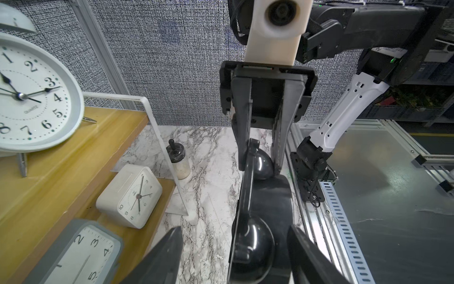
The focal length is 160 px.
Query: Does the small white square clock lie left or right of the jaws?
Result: left
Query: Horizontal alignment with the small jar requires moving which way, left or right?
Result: left
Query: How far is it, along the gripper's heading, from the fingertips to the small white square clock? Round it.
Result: about 13 centimetres
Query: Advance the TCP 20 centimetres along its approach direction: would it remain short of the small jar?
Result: yes
